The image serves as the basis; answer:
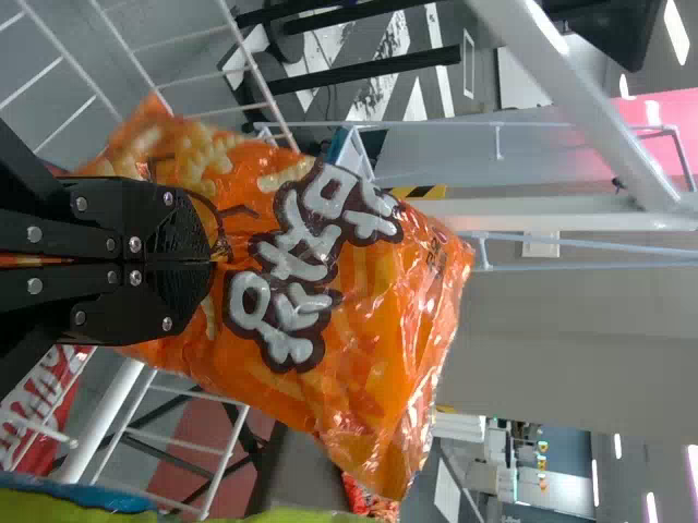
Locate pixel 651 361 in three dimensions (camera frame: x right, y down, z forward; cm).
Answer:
(85.6, 29.5, 122.4)

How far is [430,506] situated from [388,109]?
167.64 inches

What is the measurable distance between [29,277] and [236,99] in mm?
1891

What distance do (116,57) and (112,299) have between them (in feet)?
4.97

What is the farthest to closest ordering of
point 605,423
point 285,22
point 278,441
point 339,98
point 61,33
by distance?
point 339,98
point 285,22
point 605,423
point 61,33
point 278,441

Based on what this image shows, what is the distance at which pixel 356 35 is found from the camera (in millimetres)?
2870

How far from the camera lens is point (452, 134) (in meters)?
1.94

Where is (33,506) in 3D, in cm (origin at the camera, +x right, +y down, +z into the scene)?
(-12.1, 9.3, 16.1)

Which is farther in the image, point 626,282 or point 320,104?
point 320,104

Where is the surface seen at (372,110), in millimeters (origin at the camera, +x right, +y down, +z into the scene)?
(138, -1099, 3168)

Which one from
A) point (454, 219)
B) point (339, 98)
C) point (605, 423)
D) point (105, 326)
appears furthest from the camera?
point (339, 98)

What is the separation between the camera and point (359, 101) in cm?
296.6

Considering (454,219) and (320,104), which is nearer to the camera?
(454,219)

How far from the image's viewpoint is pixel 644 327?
1177 mm

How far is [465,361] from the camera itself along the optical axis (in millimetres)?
1528

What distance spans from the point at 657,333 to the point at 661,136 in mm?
723

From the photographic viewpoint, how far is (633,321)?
1.19 metres

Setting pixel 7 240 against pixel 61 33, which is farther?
pixel 61 33

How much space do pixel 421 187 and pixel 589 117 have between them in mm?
1678

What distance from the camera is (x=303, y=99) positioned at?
229.5 cm

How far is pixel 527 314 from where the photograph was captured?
4.334ft

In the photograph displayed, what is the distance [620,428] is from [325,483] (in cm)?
129.5

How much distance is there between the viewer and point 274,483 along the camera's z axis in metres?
0.73
